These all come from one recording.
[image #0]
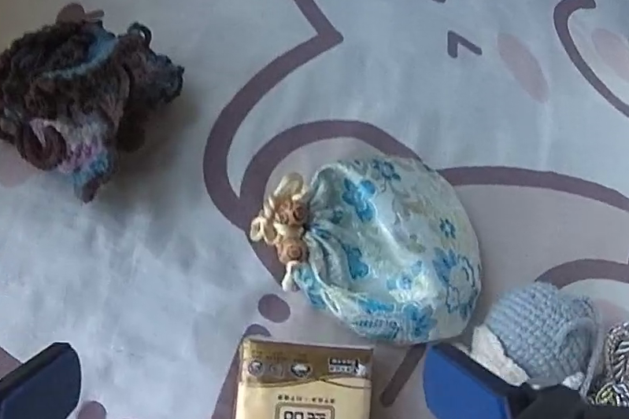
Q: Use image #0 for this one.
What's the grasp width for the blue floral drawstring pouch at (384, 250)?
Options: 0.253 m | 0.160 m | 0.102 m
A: 0.102 m
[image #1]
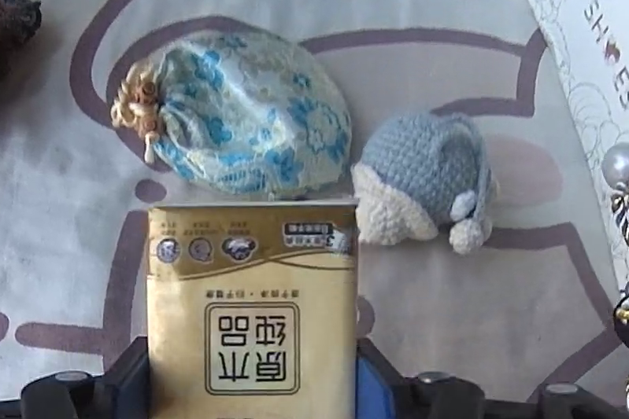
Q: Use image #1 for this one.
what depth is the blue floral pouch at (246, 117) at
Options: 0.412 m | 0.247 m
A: 0.247 m
